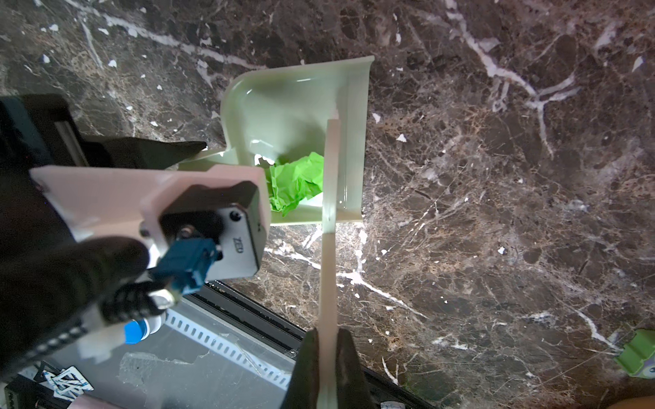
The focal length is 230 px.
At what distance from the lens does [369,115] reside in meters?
0.200

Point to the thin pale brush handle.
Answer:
[328,248]

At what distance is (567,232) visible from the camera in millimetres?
216

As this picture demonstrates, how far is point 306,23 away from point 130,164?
0.157m

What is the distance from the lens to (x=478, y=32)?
0.169 metres

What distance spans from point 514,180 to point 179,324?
448mm

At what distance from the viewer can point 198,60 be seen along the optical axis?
20.1 cm

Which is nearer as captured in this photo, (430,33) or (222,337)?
(430,33)

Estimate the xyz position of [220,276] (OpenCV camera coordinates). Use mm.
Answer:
(-42, 24, 93)

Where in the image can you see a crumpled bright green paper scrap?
(297, 184)

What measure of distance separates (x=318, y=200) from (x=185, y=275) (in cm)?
16.3

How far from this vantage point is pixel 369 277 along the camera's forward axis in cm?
26.7

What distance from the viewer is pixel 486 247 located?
233 millimetres

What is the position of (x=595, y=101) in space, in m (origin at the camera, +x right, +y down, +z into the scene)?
(0.206, -0.080, 0.175)

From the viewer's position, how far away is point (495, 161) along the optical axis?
20.1 cm

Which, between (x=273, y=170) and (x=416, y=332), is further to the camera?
(x=416, y=332)

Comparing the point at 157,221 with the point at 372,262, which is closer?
the point at 157,221

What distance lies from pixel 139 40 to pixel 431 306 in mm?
384

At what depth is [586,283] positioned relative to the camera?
0.233 meters

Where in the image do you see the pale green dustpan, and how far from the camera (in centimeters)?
(290, 102), 19.8 centimeters
